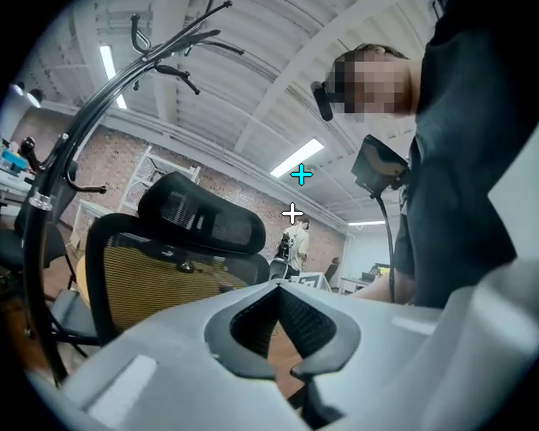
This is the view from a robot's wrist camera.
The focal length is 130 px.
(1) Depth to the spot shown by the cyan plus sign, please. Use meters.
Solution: 3.0
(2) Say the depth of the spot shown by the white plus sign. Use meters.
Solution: 3.6
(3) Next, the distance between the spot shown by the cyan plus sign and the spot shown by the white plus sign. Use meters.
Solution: 1.1
